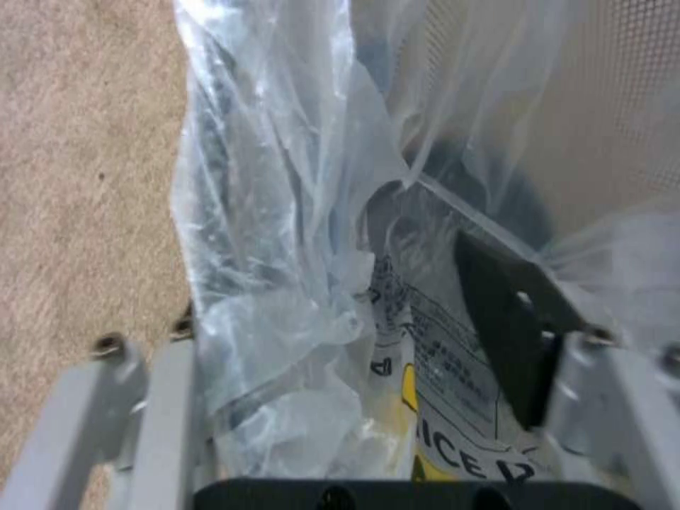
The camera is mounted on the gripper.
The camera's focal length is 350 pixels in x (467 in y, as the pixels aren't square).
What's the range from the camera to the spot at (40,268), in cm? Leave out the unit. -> 34.1
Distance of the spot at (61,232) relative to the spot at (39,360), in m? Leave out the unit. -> 0.097
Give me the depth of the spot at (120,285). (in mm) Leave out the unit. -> 335
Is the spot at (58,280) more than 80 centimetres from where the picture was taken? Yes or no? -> no
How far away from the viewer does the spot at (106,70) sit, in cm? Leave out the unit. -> 35.4
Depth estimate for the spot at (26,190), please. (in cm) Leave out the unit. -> 34.9
